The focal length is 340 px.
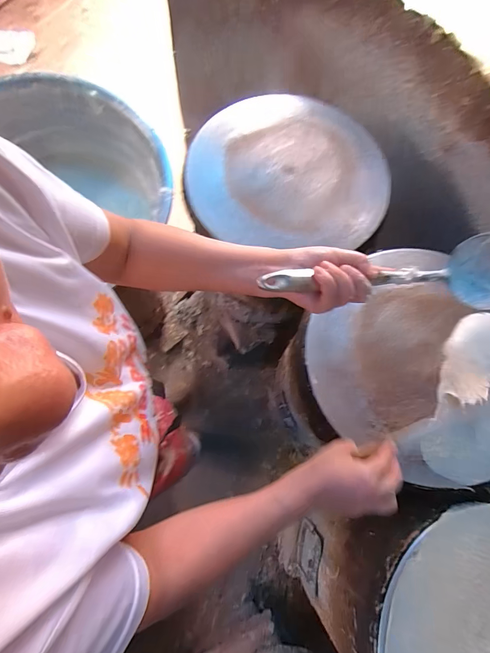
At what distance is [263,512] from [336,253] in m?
0.302

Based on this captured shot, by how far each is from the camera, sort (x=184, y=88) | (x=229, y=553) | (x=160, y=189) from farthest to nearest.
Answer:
(x=184, y=88) → (x=160, y=189) → (x=229, y=553)

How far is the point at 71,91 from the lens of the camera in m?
0.848

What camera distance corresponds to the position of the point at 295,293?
0.373 metres

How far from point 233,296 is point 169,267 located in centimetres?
41.7

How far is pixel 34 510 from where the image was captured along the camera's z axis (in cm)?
20.6

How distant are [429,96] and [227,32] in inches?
20.88

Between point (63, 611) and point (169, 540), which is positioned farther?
point (169, 540)

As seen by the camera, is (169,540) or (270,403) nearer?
(169,540)

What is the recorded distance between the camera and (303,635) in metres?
1.098

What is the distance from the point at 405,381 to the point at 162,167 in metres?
0.661

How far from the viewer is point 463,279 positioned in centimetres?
45.3

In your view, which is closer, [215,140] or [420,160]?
[215,140]

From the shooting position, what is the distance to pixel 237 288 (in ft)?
1.335

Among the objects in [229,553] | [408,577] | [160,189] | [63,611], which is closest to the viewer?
[63,611]

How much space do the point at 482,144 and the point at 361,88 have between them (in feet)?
1.069

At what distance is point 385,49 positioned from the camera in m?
0.689

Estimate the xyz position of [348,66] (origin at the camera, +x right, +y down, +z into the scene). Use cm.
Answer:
(24.1, -60.5, 78.6)

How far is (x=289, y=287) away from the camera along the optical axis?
36.3 centimetres

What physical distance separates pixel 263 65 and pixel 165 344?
0.985 metres

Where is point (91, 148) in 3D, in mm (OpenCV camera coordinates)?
(-427, -495, 940)

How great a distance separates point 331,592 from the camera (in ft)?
2.056

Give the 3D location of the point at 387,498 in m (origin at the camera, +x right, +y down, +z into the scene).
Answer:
(0.172, 0.208, 0.409)
